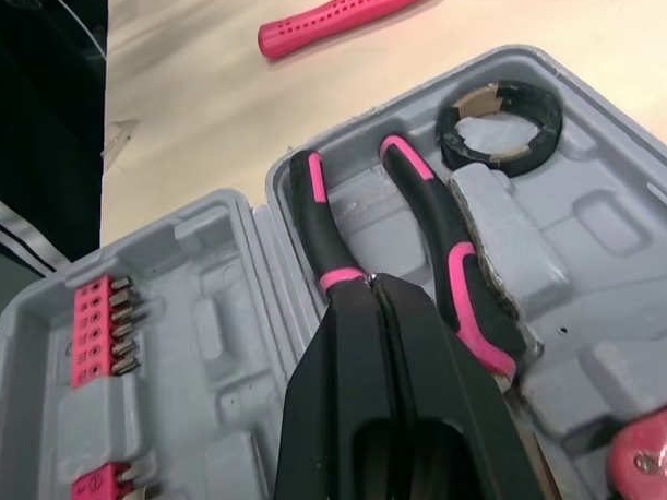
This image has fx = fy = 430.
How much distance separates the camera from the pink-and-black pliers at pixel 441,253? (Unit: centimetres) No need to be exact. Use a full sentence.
Looking through the camera, the pink-and-black pliers at pixel 441,253 is about 14 centimetres away.
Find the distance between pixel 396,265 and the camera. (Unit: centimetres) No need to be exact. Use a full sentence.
The distance from the camera to pixel 396,265 is 15 centimetres.
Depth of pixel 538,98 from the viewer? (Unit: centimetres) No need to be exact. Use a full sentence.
In this image, the depth of pixel 538,98 is roughly 16 centimetres.
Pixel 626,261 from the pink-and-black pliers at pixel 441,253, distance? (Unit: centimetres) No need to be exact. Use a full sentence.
Going straight from pixel 626,261 to the pink-and-black pliers at pixel 441,253 covers 5 centimetres.
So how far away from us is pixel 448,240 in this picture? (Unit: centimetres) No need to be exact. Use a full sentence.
Pixel 448,240 appears at a camera distance of 14 centimetres.
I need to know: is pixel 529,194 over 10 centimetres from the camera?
Yes
